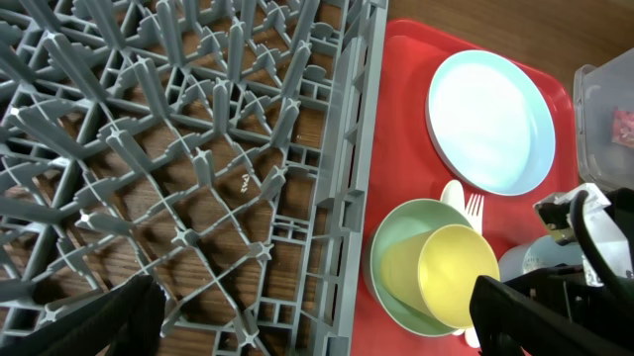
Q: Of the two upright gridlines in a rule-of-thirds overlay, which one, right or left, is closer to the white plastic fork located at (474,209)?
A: right
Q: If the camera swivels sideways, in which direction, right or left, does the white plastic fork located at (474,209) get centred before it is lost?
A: right
